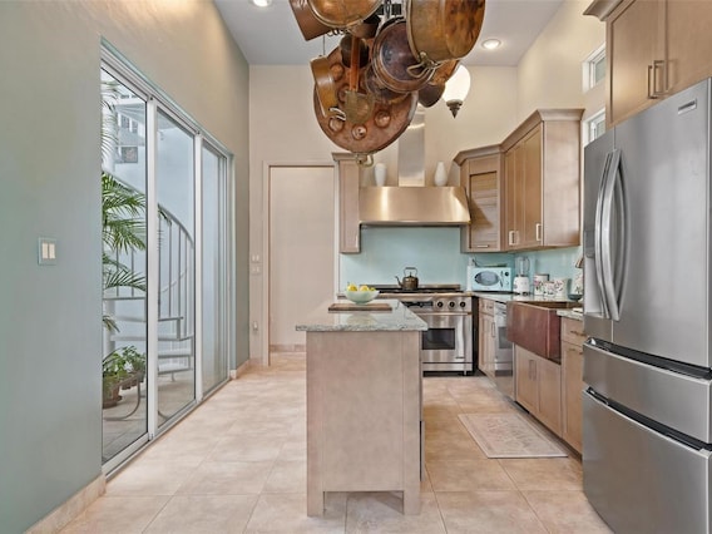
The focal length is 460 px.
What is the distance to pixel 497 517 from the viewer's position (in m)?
2.11

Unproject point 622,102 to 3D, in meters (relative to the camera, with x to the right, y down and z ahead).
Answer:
(1.24, -0.77, 2.11)

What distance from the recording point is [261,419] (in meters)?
3.54

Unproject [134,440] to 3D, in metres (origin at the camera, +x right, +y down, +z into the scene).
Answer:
(-1.39, 1.09, 2.94)

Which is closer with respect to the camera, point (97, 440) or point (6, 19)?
point (6, 19)

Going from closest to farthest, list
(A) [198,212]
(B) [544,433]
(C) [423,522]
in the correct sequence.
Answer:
(C) [423,522] → (B) [544,433] → (A) [198,212]

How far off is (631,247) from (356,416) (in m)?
1.36

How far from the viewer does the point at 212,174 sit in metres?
4.55

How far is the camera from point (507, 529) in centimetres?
201

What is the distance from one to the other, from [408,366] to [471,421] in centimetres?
160

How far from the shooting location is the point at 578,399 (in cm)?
263

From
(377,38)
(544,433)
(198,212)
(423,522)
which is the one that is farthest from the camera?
(198,212)

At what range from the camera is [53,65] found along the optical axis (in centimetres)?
204

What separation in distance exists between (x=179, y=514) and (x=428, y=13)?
2.31 metres

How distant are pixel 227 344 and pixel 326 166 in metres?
2.31

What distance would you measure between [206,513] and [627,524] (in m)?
1.83

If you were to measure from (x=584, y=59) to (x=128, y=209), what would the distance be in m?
3.52

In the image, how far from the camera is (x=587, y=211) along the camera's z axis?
2.17m

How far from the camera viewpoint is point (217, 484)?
2.47 m

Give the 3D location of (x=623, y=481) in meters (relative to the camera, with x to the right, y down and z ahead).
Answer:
(1.09, 0.87, 1.85)

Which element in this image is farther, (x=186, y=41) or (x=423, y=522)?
(x=186, y=41)

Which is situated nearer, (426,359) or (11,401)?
(11,401)

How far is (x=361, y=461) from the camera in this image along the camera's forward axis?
83.4 inches
